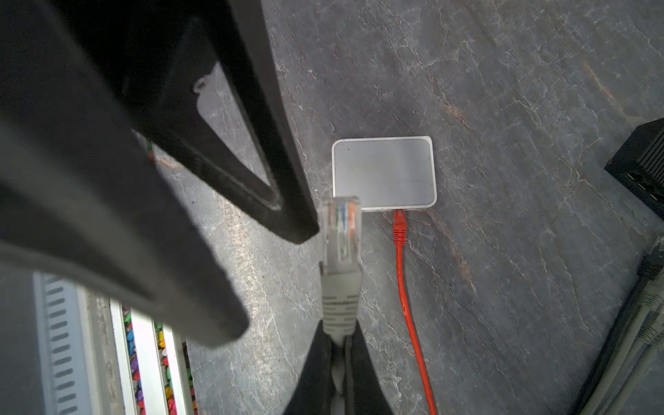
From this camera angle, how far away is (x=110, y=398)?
230 mm

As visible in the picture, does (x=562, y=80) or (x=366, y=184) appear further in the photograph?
(x=562, y=80)

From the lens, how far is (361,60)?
27.6 cm

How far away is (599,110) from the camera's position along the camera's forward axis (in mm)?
267

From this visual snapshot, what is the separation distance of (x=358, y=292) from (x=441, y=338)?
0.714 feet

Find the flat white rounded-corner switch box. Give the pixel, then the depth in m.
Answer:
[384, 172], 0.236 m

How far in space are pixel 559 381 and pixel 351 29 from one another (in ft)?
1.365

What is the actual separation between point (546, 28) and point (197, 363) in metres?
0.526

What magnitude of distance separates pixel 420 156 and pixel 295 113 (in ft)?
0.476

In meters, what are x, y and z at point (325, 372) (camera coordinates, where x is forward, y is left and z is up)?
(0.067, 0.003, -0.047)

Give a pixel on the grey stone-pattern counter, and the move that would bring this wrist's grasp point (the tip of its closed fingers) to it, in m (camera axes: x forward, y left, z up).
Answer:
(503, 107), offset (0.174, -0.194, 0.149)

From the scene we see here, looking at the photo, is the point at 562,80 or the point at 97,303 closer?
the point at 97,303

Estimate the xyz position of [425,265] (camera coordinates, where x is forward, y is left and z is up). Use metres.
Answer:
(0.245, -0.094, -0.065)

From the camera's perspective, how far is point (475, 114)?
10.51 inches

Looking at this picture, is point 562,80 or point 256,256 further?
point 562,80

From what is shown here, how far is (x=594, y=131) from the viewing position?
264 mm

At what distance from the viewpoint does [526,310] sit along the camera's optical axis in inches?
9.40

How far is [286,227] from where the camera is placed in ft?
0.253

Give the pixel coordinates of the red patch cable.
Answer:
[398, 233]

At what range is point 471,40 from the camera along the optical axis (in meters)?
0.279
